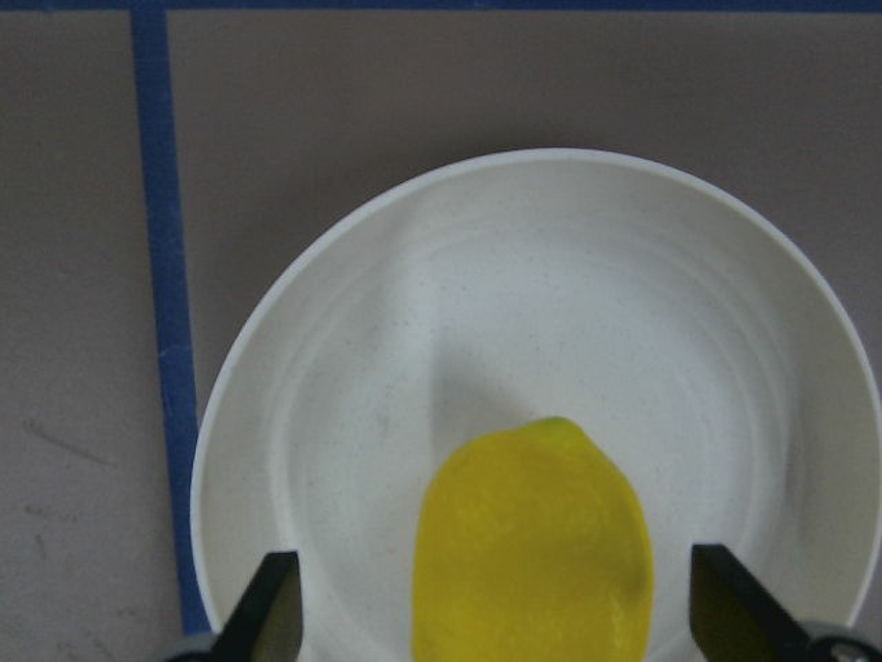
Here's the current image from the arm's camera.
(1) Project the fingertip-to-lemon at pixel column 536, row 539 vector onto the approach axis: how long is it? Reply in plain English.
Solution: About 17 millimetres along the axis.
(2) Before grasping the lemon at pixel column 536, row 539, does the gripper need to go left?
Solution: Nope.
